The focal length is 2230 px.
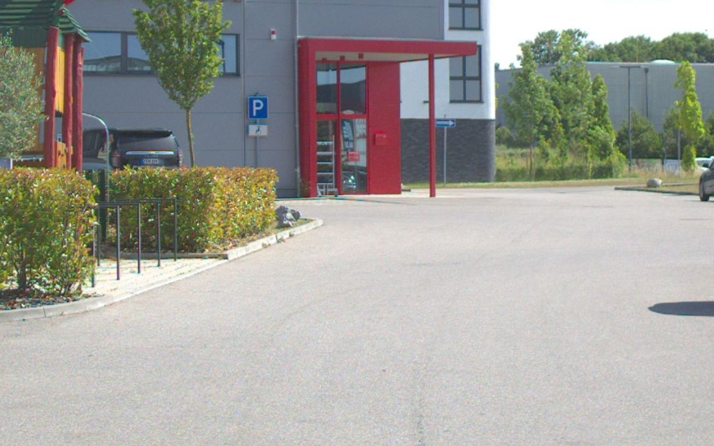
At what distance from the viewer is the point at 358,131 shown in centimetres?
6651

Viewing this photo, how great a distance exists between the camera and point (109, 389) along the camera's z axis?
13958mm

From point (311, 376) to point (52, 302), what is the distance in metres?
5.23

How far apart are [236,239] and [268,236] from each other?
2830 millimetres

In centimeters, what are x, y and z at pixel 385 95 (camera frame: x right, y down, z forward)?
(87, -380, 6690)

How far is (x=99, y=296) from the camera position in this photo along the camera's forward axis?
2018 centimetres

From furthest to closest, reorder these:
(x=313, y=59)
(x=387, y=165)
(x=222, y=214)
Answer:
(x=387, y=165) → (x=313, y=59) → (x=222, y=214)

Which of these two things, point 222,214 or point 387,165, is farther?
point 387,165

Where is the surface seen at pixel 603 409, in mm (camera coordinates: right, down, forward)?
(1459, 1097, 13244)

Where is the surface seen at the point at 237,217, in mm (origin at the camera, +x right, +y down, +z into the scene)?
(-1599, -69, 29713)

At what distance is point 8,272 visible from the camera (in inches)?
801

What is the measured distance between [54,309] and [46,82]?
9458 mm

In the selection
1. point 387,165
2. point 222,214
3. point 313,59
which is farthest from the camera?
point 387,165

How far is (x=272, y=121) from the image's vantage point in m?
60.8

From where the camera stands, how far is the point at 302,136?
6123cm

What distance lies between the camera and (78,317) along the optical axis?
18731 millimetres

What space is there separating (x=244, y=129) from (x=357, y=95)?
22.2 ft

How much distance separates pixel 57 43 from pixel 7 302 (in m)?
14.4

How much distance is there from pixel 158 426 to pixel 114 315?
6771 mm

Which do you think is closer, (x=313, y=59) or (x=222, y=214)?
(x=222, y=214)

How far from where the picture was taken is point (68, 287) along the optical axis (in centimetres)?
2014

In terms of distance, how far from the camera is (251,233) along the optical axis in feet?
104
